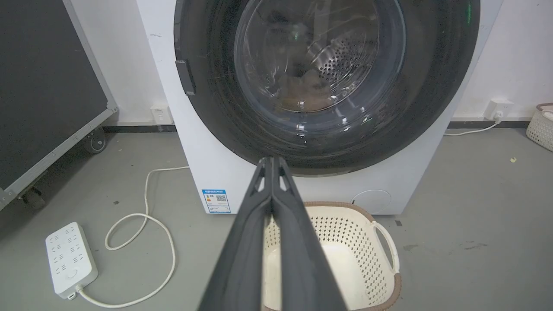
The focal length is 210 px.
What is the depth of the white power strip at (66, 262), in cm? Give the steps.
True span ≈ 11.3 cm
Edges: (50, 268), (91, 254)
Span in pixels = √((91 - 50)² + (268 - 254)²) = 43 px
Depth = focal length × true span / span in pixels = 210 × 11.3 / 43 = 55.2 cm
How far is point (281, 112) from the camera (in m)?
0.49
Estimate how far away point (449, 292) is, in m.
0.50
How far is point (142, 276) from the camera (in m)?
0.56
